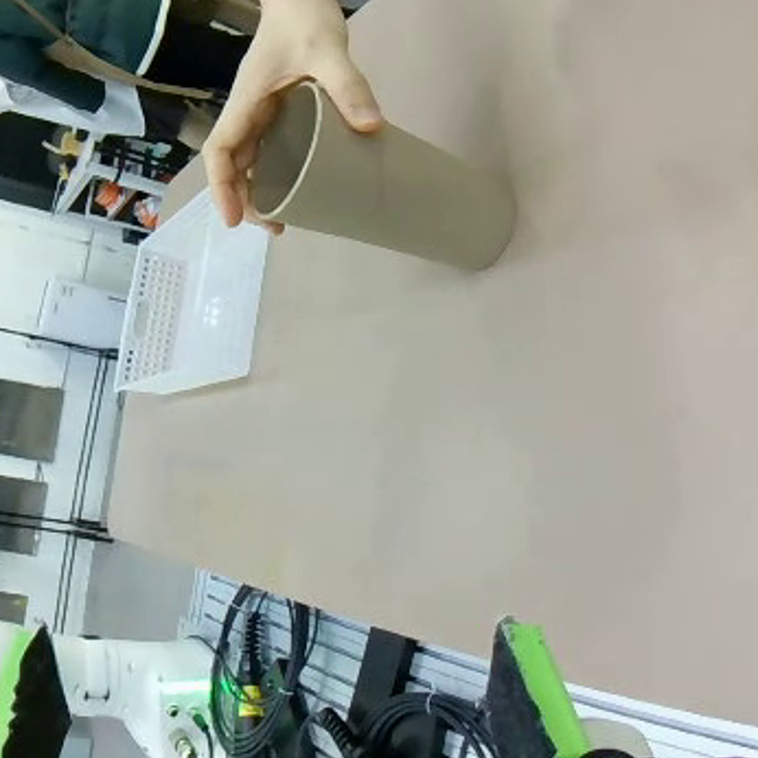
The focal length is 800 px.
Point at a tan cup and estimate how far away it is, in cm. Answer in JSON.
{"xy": [388, 191], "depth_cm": 44.7}
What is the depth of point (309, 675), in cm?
87.7
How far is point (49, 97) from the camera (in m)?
2.273
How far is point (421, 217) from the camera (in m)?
0.466
